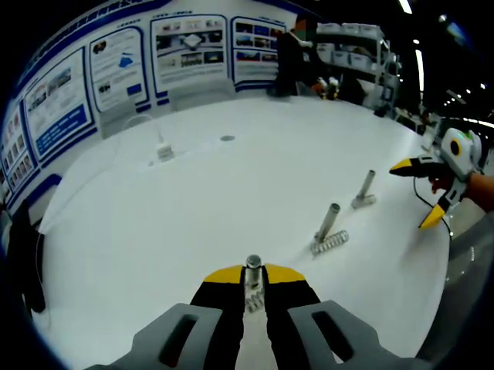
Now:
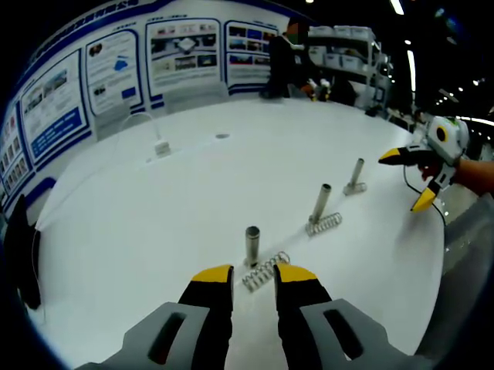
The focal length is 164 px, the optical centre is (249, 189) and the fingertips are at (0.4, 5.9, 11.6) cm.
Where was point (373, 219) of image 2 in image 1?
[381, 235]
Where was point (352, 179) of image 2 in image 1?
[361, 192]
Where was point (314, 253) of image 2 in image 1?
[319, 272]
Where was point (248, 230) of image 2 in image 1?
[249, 258]
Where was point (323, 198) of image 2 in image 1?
[331, 218]
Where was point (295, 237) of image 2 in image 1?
[299, 255]
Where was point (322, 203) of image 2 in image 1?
[329, 222]
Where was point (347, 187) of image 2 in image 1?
[356, 200]
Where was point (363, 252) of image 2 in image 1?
[368, 271]
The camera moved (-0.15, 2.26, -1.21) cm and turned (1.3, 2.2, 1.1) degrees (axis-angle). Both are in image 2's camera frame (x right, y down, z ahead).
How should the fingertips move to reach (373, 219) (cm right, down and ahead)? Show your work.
Same point in image 1: (381, 235)
Lens distortion: too large to triangulate
Depth ≈ 19.9 cm
Right of the camera ≈ 19.3 cm
Down from the camera ≈ 4.7 cm
Offset = (right, down, depth) − fingertips = (19.3, 4.7, 19.9) − (0.4, 5.9, 11.6) = (18.9, -1.2, 8.3) cm
Between the fingers? no
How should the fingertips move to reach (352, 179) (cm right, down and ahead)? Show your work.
Same point in image 1: (361, 192)
Lens distortion: large, but it has little effect on this depth
Without the rotation = (361, 192) rotated by (-1.3, -2.2, -1.1) degrees = (352, 194)
Disparity in y = 194 − 179 = 15 px
Pixels from centre = 194 − 189 = 5 px
Depth = (focal length × move down − pixels from centre × move ahead) ÷ disparity = (164 × 2.26 − 5 × (-1.21)) ÷ 15 = (370.64 − (-6.05)) ÷ 15 = 376.69 ÷ 15 = 25.1 cm
Right of the camera ≈ 18.2 cm
Down from the camera ≈ -1.6 cm
Offset = (right, down, depth) − fingertips = (18.2, -1.6, 25.1) − (0.4, 5.9, 11.6) = (17.8, -7.5, 13.5) cm
Between the fingers? no
